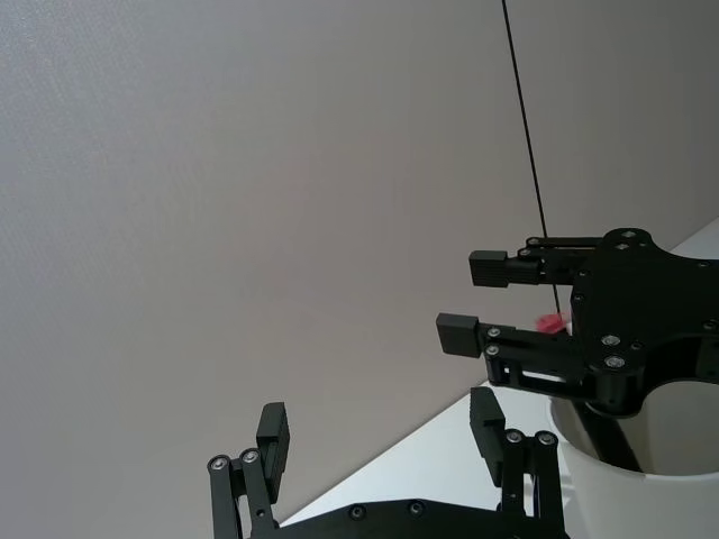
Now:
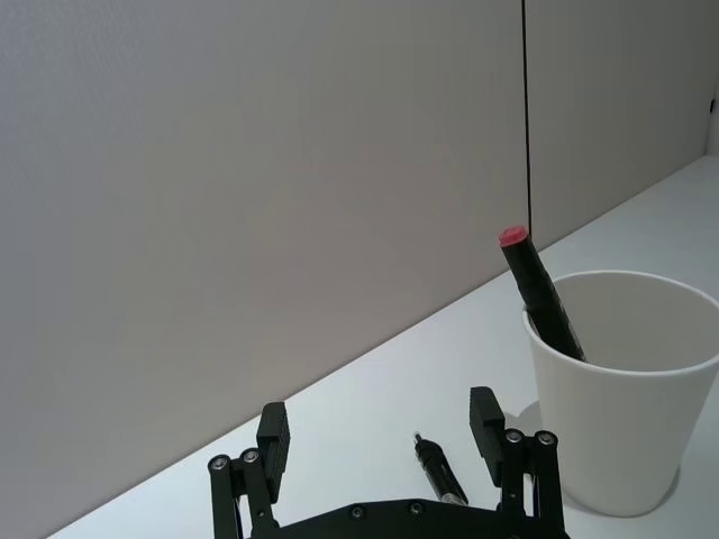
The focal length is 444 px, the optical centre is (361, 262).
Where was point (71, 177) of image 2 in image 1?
[109, 303]
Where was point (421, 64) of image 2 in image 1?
[426, 162]
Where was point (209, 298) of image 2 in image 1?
[237, 402]
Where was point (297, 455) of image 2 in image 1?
out of view
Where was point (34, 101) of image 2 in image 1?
[78, 241]
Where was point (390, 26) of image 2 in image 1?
[392, 133]
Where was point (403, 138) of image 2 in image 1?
[416, 230]
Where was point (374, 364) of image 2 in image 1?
[407, 456]
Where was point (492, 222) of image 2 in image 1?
[515, 299]
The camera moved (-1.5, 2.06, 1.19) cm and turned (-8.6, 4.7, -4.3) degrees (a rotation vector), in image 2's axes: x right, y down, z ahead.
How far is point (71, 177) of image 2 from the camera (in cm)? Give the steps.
In image 1: (109, 303)
Lens distortion: small
Corrected for the turn = (109, 303) rotated by (8.6, -4.7, 4.3) degrees = (58, 215)
Shift in y = 215 - 177 = 38 px
Pixels from centre = 215 - 262 = -47 px
Depth = (focal length * move down - pixels from centre * move ahead) / shift = (444 * 2.06 - (-47) * 1.19) / 38 = (914.64 - (-55.93)) / 38 = 970.57 / 38 = 25.5 cm
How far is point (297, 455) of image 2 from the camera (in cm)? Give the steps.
In image 1: out of view, so can't triangulate
Depth by eye ~ 32.5 cm
